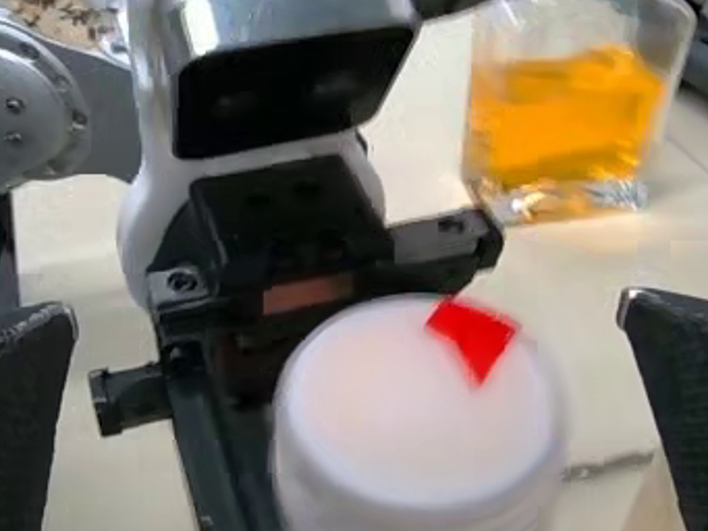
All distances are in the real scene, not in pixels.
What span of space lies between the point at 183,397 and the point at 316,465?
2.76 inches

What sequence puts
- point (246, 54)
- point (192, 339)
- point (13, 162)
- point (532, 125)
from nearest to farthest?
1. point (246, 54)
2. point (192, 339)
3. point (13, 162)
4. point (532, 125)

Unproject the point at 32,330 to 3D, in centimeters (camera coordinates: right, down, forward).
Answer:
(-3.6, 0.7, 8.9)

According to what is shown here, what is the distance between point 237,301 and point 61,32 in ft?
0.400

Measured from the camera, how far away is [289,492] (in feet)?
0.337

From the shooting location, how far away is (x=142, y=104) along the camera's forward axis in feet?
0.502

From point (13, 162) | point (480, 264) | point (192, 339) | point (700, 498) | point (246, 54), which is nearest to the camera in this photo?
point (700, 498)

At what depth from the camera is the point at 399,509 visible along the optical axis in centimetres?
9.0

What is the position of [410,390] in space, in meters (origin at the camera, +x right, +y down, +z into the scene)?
(0.007, 0.015, 0.099)

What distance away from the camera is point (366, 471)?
9.2cm

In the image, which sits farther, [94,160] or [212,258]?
[94,160]

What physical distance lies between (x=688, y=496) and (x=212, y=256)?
0.308ft

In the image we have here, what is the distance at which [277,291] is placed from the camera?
155 millimetres

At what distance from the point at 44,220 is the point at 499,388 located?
39.0cm

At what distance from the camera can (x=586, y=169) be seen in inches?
17.06

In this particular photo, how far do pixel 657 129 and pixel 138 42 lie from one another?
35.4 centimetres

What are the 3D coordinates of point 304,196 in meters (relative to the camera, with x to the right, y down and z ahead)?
(-0.010, -0.014, 0.167)

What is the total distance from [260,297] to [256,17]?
5.5 cm

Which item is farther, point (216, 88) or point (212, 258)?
point (212, 258)

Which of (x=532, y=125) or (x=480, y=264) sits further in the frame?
(x=532, y=125)

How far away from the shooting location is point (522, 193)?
435 millimetres

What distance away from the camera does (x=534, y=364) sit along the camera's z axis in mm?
102

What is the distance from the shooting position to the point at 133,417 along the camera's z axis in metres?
0.171
